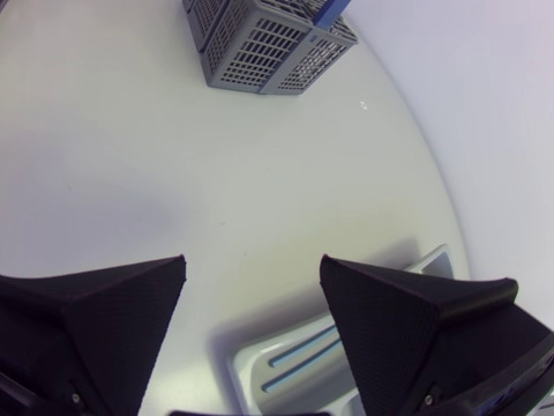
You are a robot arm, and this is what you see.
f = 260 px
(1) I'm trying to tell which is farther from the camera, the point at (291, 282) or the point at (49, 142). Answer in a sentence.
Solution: When the point at (291, 282) and the point at (49, 142) are compared by camera distance, the farther is the point at (291, 282).
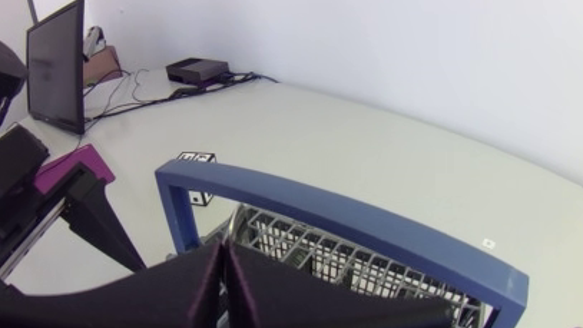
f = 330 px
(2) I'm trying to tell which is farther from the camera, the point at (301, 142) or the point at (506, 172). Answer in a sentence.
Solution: When the point at (301, 142) and the point at (506, 172) are compared by camera distance, the farther is the point at (301, 142).
